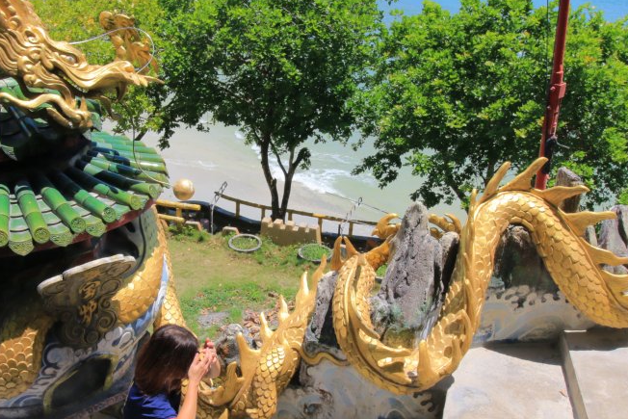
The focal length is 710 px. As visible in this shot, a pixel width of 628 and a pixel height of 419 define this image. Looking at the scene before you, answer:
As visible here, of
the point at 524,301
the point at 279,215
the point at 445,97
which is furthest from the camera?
the point at 279,215

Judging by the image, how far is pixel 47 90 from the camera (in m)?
4.30

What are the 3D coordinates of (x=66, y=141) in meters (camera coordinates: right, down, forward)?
(-1.63, -0.45, 4.57)

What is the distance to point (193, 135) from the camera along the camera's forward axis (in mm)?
30430

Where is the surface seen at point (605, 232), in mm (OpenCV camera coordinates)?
(2482, 208, 6320)

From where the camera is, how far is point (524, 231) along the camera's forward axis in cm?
576

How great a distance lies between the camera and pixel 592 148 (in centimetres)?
1198

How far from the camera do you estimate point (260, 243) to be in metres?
14.6

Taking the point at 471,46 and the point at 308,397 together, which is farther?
the point at 471,46

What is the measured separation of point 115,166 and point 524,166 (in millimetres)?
9072

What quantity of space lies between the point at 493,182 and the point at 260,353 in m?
2.22

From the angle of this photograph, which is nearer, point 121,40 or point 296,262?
point 121,40

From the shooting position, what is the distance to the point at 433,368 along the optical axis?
5.16 meters

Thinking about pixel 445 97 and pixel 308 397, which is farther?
pixel 445 97

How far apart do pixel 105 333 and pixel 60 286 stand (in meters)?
0.65

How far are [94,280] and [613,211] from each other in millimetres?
4244

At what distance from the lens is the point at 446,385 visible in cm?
552

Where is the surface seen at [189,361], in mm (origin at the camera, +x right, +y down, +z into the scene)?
(-660, 805, 3656)

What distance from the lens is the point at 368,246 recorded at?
14549 mm

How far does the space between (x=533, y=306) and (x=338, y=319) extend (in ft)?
5.92

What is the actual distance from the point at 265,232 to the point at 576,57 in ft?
22.0

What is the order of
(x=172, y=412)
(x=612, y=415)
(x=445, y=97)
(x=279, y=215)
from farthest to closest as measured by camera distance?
(x=279, y=215), (x=445, y=97), (x=612, y=415), (x=172, y=412)

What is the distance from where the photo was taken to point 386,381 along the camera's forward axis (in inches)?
205
